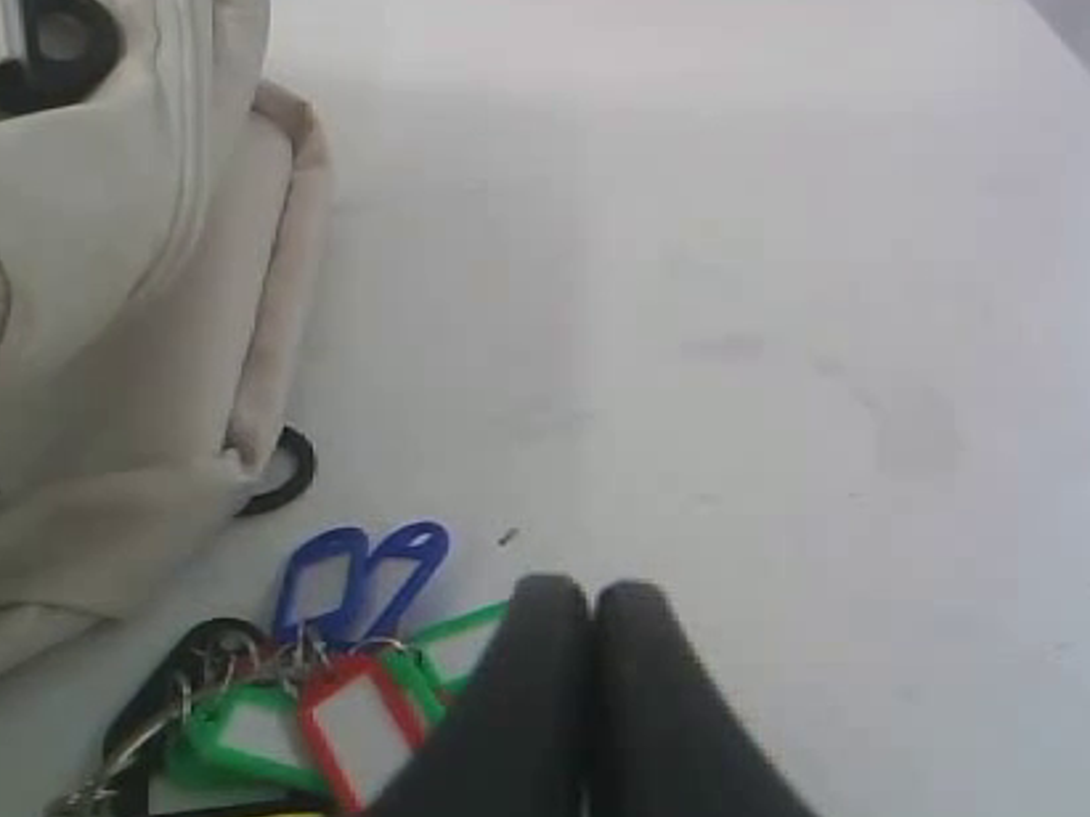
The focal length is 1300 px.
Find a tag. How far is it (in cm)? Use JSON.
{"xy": [362, 725], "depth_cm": 28.9}
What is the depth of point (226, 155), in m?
0.315
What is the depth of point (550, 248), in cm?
48.1
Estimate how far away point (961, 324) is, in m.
0.438
